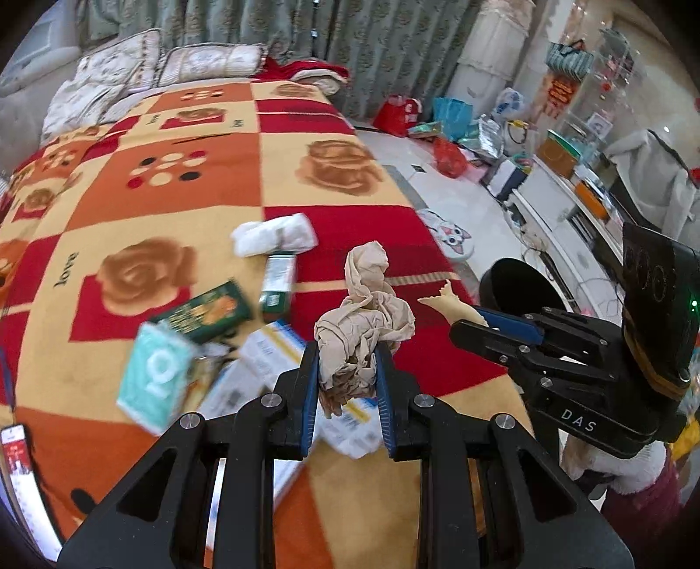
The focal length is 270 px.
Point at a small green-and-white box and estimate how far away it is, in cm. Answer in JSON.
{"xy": [278, 285], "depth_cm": 23.5}
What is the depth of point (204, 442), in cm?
6.2
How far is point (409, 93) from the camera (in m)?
1.85
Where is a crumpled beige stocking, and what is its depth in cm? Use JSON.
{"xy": [363, 324], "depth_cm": 11.6}
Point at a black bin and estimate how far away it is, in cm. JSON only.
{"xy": [521, 289], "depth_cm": 44.4}
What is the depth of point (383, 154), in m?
1.62
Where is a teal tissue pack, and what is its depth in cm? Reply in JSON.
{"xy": [153, 377], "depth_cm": 14.9}
